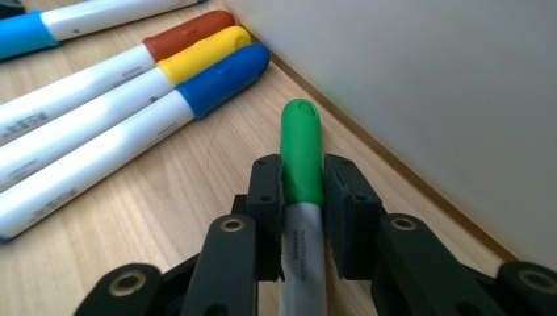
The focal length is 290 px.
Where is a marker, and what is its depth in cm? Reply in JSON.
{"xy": [45, 191], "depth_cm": 10.5}
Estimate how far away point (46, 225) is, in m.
0.111
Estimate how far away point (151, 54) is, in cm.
13.6
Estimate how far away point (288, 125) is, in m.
0.104
